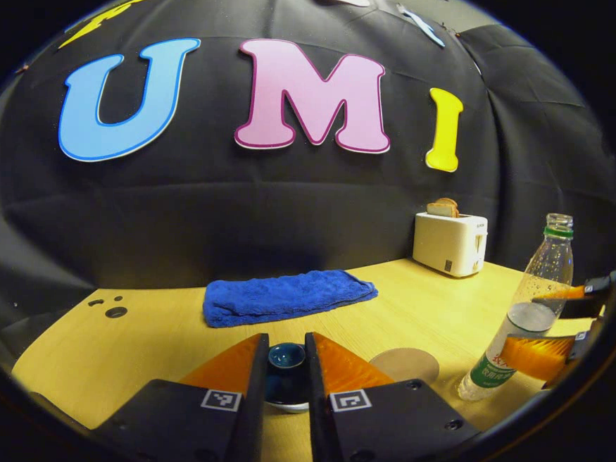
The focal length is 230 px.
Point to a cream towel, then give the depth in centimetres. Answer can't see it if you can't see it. can't see it
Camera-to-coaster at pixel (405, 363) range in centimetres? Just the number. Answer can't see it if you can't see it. 22.3
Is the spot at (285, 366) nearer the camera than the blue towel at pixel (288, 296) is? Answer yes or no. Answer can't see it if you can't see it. yes
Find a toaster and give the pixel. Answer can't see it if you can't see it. (450, 243)
